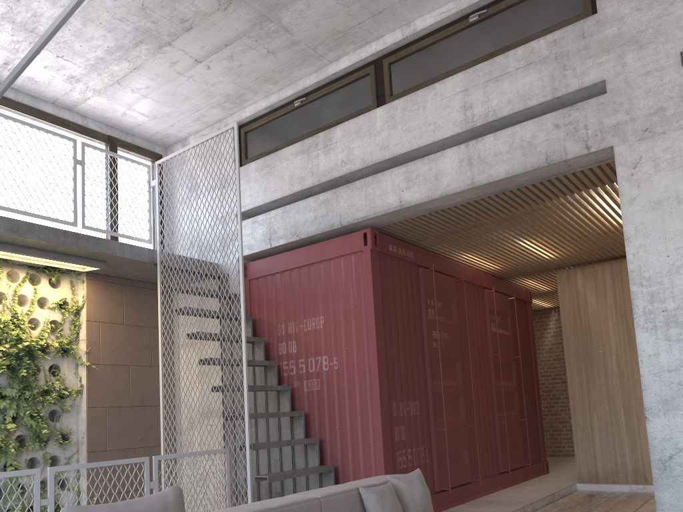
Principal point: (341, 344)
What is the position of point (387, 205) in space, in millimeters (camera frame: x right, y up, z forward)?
(468, 1404, 5899)

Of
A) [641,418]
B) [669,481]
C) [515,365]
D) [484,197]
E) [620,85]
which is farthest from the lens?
[515,365]

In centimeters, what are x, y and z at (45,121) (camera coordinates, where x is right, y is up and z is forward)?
(-348, 262, 688)

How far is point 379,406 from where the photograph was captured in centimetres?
593

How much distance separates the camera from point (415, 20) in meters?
5.83

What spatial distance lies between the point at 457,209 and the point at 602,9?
2023 millimetres

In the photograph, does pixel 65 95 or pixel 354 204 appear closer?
pixel 354 204

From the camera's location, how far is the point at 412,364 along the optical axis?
6.60 m

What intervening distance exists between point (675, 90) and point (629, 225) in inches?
40.5

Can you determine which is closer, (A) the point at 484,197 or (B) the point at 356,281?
(A) the point at 484,197

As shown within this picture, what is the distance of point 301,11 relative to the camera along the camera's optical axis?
221 inches

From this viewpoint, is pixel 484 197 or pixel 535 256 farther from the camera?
pixel 535 256

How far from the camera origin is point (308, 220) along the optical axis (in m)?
6.54

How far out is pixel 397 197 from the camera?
583 cm

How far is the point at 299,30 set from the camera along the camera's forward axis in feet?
19.3

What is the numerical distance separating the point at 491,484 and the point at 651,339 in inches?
156

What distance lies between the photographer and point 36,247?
5.81 m

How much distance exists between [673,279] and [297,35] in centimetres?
428

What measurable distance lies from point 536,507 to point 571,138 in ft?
14.0

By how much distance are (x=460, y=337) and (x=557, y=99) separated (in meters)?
3.38

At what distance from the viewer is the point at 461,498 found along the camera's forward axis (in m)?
7.11

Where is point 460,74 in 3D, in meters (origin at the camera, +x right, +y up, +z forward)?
(1.12, 2.53, 5.49)

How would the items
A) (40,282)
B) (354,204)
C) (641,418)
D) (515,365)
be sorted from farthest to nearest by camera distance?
(515,365) → (641,418) → (40,282) → (354,204)
